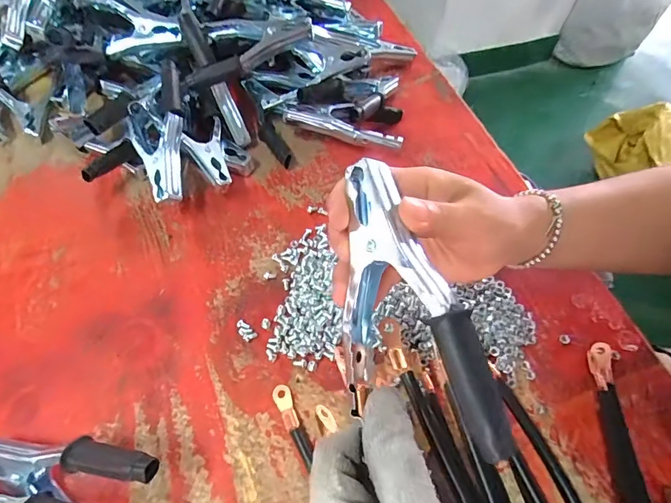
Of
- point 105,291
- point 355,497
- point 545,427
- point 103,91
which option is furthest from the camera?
point 103,91

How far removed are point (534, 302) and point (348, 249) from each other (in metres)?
0.253

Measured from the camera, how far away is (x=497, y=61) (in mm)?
1940

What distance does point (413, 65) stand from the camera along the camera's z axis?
0.594 metres

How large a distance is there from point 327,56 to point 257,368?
0.355m

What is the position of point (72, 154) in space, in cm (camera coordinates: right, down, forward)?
(-31.3, -11.5, 48.0)

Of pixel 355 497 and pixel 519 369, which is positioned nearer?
pixel 355 497

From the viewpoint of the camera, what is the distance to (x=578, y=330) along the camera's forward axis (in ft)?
1.269

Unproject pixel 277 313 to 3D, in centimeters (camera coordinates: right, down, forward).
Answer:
(-5.3, 5.6, 37.5)

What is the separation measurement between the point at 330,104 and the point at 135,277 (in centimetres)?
28.7

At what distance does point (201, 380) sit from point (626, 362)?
36.0 cm

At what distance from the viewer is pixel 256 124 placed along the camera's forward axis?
1.664 feet

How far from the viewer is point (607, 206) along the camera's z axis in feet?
0.974

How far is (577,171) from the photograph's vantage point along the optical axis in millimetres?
1756

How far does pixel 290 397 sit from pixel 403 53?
478 mm

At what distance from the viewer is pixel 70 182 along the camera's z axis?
45.8 centimetres

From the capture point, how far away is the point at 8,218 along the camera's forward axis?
1.389 feet

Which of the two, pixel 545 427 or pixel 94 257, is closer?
pixel 545 427

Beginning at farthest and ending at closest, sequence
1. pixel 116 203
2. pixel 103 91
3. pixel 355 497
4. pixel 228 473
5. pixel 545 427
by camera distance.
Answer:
1. pixel 103 91
2. pixel 116 203
3. pixel 545 427
4. pixel 228 473
5. pixel 355 497

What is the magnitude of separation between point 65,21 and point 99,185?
0.226 meters

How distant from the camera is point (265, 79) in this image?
531 mm

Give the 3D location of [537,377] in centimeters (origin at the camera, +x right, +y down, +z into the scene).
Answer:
(16.6, 10.4, 36.0)

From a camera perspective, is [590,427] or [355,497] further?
[590,427]
